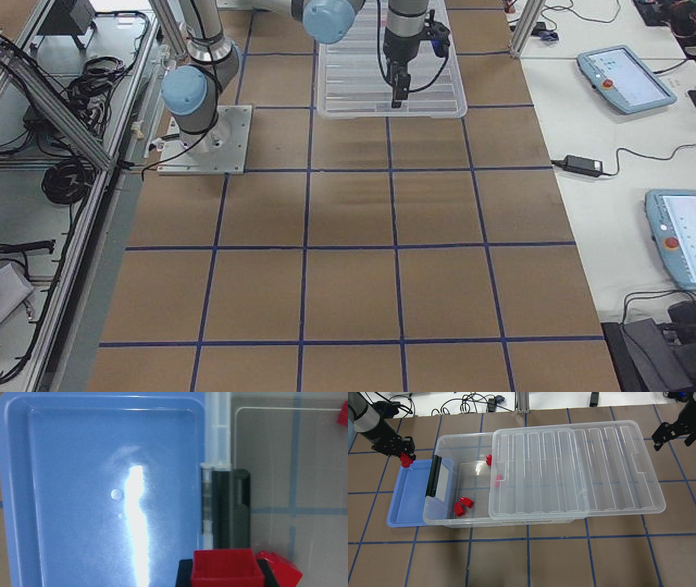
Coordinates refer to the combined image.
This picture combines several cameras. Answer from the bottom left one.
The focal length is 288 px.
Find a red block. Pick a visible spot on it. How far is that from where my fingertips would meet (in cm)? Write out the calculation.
Where the fingertips would meet: at (223, 576), depth ≈ 16.0 cm
Red block: at (227, 583), depth ≈ 12.2 cm
Ahead = object depth - fingertip depth = 12.2 - 16.0 = -3.8 cm
Right of the fingertips ≈ -0.1 cm
Down from the fingertips ≈ -1.1 cm
Distance = √(ahead² + right² + down²) = √((-3.8)² + (-0.1)² + (-1.1)²) = 4.0 cm
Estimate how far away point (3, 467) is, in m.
0.345
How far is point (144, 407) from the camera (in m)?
0.364
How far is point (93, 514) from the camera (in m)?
0.384
